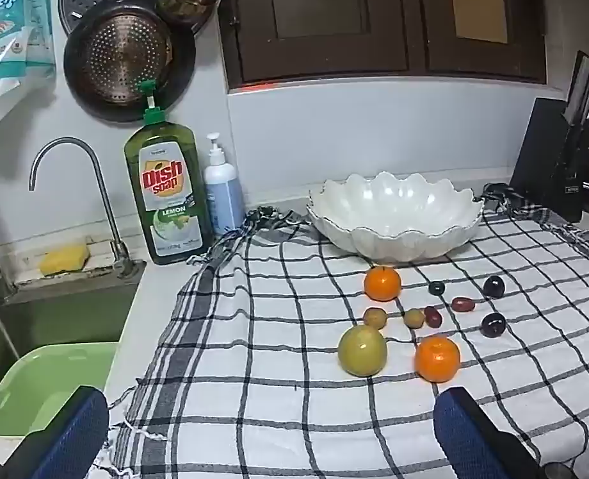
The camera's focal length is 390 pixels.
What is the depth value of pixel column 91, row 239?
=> 70.5 cm
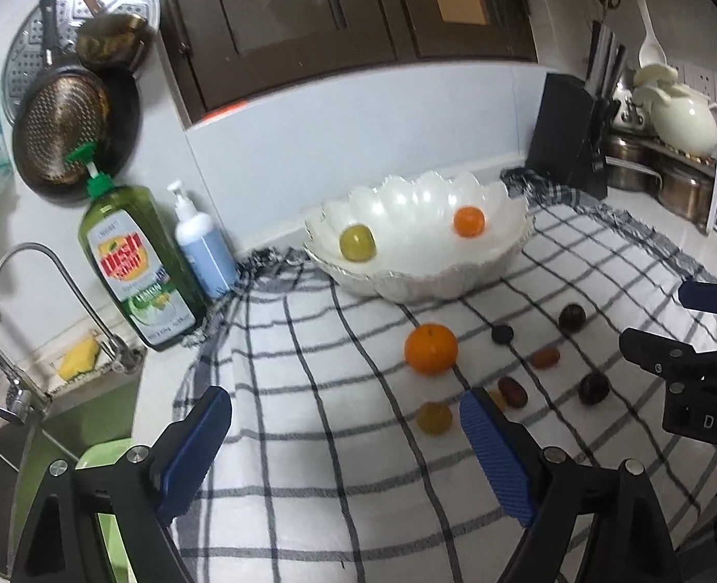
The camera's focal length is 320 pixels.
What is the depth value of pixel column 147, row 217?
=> 30.7 cm
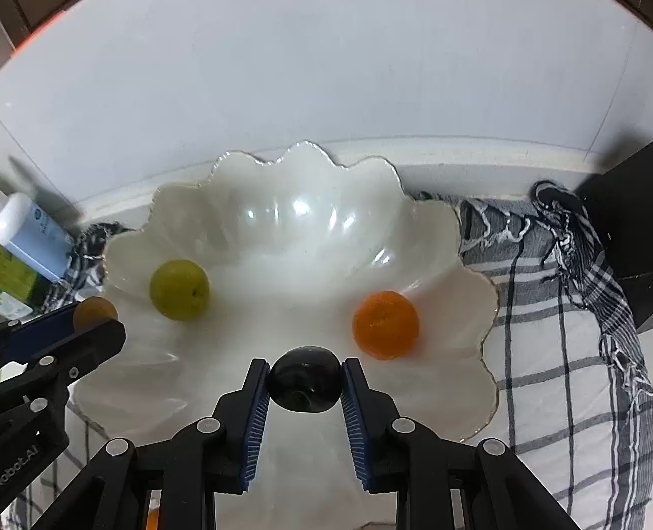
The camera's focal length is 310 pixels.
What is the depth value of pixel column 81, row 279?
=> 26.5 cm
